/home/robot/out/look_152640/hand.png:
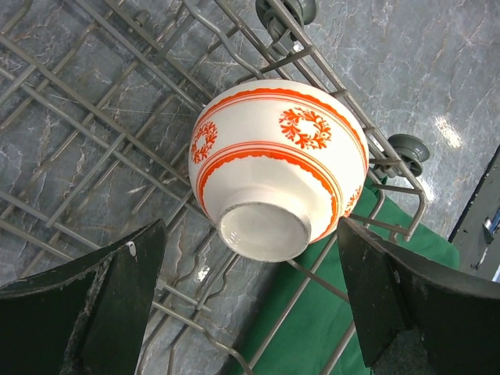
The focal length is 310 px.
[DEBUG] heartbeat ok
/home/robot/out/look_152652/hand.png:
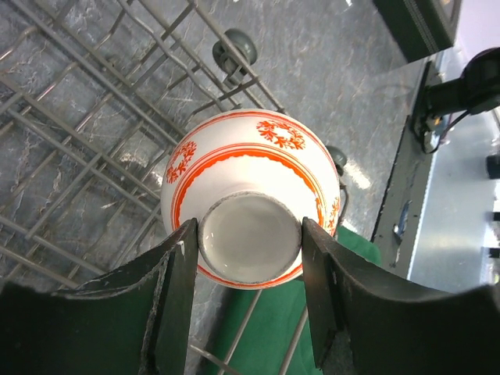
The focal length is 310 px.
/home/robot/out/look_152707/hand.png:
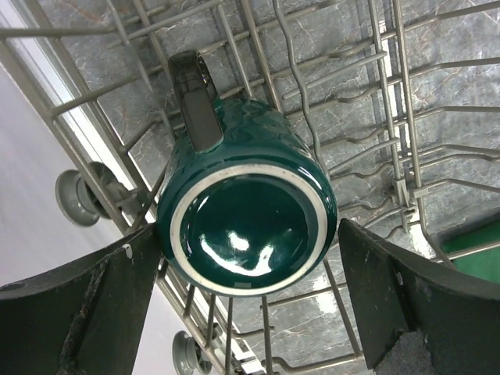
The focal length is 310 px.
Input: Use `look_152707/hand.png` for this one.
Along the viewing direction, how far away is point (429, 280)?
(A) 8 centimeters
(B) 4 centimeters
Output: A
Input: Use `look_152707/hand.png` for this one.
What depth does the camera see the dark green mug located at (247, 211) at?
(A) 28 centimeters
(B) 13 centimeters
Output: B
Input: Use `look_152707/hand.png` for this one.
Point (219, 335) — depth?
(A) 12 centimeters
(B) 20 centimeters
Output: B
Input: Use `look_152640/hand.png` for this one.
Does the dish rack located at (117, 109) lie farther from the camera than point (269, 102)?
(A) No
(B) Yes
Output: B
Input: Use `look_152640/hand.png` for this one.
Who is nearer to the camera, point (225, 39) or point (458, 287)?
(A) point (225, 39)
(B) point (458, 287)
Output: B
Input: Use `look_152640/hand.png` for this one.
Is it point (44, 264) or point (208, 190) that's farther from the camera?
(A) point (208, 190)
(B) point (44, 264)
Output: B
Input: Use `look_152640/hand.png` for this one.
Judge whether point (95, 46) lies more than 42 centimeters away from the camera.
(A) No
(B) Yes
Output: A
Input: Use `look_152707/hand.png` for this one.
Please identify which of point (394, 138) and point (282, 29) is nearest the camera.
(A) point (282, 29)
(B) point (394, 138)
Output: A
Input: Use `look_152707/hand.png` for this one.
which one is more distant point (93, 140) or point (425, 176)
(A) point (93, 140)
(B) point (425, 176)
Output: B
